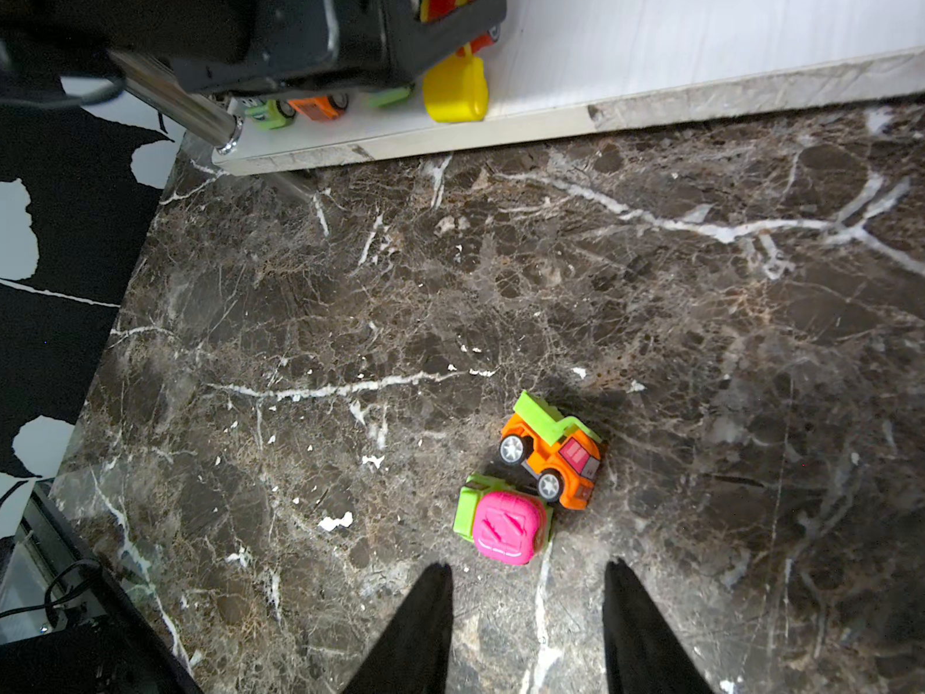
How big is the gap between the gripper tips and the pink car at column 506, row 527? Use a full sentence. The straight-line distance between the gripper tips and the pink car at column 506, row 527 is 70 millimetres.
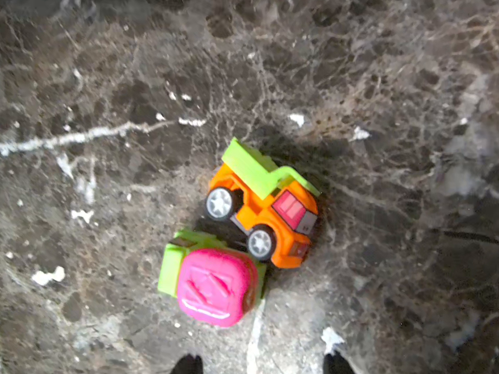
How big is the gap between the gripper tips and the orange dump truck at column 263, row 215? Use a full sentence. The straight-line distance between the gripper tips and the orange dump truck at column 263, row 215 is 51 millimetres.
